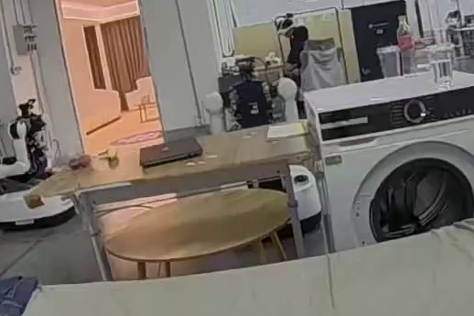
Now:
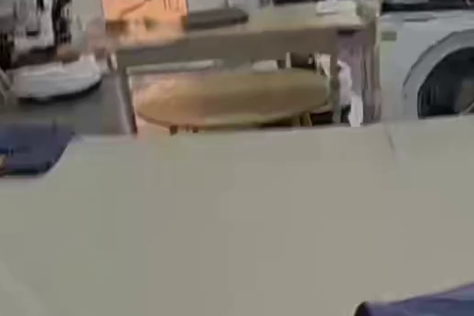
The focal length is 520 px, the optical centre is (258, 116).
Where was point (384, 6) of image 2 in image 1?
[326, 132]
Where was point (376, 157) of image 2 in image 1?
[314, 300]
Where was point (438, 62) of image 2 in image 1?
[386, 177]
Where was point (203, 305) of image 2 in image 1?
out of view
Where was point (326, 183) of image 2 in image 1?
out of view
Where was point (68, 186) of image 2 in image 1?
out of view
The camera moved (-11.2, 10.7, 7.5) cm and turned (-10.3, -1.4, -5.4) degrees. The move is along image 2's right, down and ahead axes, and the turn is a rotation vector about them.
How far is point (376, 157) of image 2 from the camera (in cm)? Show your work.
Match in image 1: (314, 300)
Lens distortion: too large to triangulate
Estimated depth ≈ 94.4 cm
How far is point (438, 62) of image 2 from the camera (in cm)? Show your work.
Match in image 1: (386, 177)
Lens distortion: too large to triangulate
Estimated depth ≈ 147.5 cm
